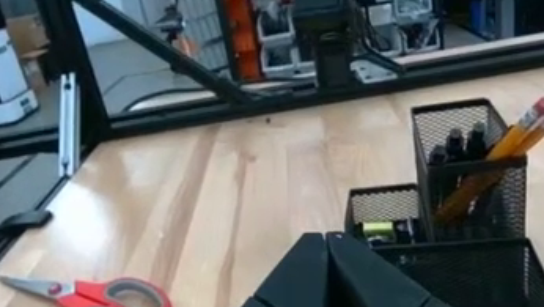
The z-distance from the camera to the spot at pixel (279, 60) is 218.1 cm.
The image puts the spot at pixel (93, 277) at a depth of 41.6 cm.
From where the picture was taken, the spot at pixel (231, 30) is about 226.3 cm away.
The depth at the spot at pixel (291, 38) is 209.1 cm.
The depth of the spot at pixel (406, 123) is 59.7 cm.
